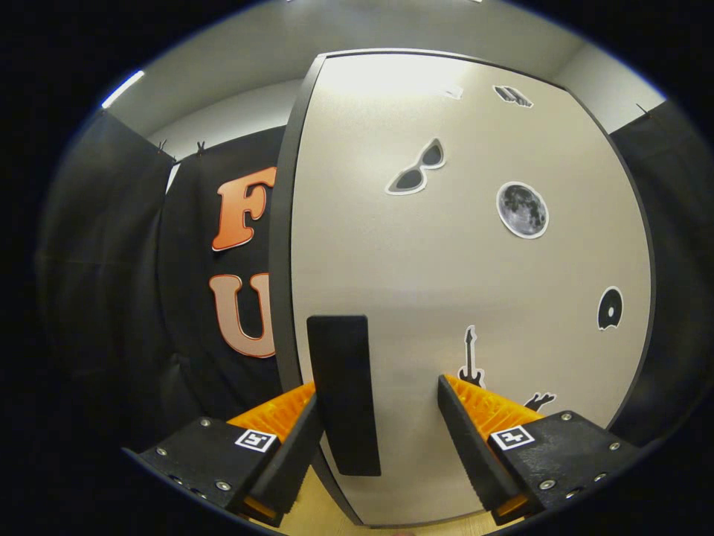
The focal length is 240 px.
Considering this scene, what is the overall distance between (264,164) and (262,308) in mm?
593

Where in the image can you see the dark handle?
[345, 391]

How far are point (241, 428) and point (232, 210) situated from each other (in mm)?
858

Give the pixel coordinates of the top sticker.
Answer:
(513, 95)

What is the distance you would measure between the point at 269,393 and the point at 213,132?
1.364m

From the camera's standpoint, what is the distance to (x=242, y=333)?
695 mm

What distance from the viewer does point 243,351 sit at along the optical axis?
0.688m

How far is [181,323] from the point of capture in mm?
701

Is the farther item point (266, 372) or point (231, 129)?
point (231, 129)

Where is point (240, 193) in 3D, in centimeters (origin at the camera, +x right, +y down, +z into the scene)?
(-42.9, -31.0, 77.7)

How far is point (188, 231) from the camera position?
0.771 m

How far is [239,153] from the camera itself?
825 millimetres

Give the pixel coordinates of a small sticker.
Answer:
(538, 402)

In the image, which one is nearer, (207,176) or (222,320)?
(222,320)

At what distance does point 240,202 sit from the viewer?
76.8 centimetres

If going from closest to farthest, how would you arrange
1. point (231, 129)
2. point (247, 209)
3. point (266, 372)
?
1. point (266, 372)
2. point (247, 209)
3. point (231, 129)

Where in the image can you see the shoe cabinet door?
[455, 298]

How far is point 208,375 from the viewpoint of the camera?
693mm

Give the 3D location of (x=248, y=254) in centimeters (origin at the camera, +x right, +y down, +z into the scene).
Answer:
(-34.8, -5.3, 72.8)

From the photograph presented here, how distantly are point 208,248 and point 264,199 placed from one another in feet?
0.914

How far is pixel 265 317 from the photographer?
27.04 inches
